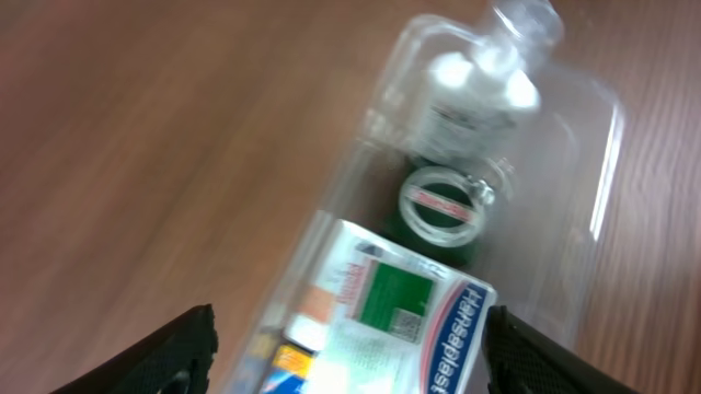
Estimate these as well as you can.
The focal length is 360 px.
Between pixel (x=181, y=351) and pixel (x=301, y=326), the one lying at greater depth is pixel (x=301, y=326).
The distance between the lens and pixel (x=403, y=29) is 33.7 centimetres.
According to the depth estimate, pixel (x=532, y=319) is 25.8 centimetres from the camera.
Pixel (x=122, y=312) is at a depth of 24.8 centimetres.
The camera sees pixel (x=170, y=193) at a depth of 27.7 centimetres.
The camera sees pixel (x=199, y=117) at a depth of 29.9 centimetres.
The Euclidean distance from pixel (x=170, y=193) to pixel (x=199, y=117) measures 6.9 centimetres.
